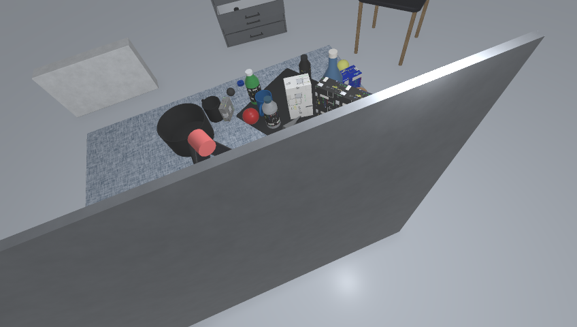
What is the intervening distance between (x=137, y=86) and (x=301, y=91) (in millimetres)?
1853

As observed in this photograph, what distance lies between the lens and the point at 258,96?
47.18 inches

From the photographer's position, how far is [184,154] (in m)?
1.139

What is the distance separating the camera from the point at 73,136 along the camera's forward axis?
7.252 feet

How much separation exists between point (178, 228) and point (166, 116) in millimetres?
739

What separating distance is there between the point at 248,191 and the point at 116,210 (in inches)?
8.85

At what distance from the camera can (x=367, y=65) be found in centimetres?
222.4

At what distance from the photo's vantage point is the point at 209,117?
1.215 meters

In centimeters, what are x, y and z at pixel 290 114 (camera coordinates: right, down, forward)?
(1.0, -20.9, 115.9)

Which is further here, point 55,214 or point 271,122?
point 55,214

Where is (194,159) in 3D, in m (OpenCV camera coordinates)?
(-0.334, -0.016, 0.969)

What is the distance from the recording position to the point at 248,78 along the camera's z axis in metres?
1.146

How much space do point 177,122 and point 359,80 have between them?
2.687ft

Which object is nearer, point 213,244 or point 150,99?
point 213,244

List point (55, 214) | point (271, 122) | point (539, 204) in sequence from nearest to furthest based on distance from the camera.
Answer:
point (271, 122) < point (539, 204) < point (55, 214)

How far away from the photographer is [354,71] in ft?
3.793

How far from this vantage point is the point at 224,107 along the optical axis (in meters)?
1.162
